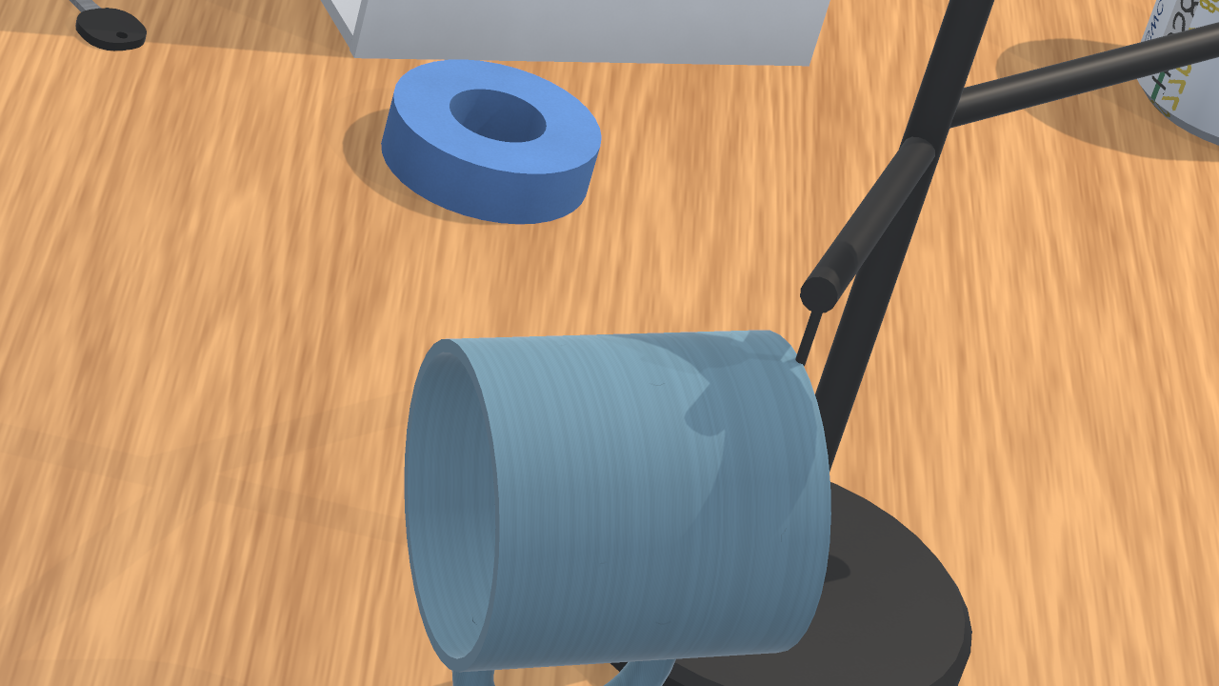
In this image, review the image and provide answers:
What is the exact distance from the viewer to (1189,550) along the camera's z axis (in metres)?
1.057

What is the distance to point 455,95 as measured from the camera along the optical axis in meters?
1.136

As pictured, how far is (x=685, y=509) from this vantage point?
77.9cm

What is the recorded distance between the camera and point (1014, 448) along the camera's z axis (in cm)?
108.0

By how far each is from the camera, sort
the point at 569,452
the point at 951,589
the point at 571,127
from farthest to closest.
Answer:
the point at 571,127
the point at 951,589
the point at 569,452

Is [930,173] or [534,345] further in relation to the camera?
[930,173]

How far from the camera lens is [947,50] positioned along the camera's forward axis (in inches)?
34.40

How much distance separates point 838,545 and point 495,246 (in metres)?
0.174

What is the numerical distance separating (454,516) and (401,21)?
1.222ft

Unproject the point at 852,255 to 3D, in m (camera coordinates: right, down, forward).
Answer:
(0.055, -0.020, 0.804)

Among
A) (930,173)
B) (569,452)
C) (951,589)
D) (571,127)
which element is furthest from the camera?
(571,127)

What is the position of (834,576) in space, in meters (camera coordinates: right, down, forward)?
(0.062, 0.065, 0.975)

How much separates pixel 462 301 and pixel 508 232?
0.048 meters

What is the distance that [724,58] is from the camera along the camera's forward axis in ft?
4.065

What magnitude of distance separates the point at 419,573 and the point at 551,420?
74mm

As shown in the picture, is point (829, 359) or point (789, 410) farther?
point (829, 359)

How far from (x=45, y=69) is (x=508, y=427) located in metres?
0.400

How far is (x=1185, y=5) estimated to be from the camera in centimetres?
126.9

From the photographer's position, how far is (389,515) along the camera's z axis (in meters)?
0.971

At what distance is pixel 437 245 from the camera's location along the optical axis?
109.4 cm

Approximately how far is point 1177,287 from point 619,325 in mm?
217

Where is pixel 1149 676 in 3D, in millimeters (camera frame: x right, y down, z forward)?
(153, 94, 998)
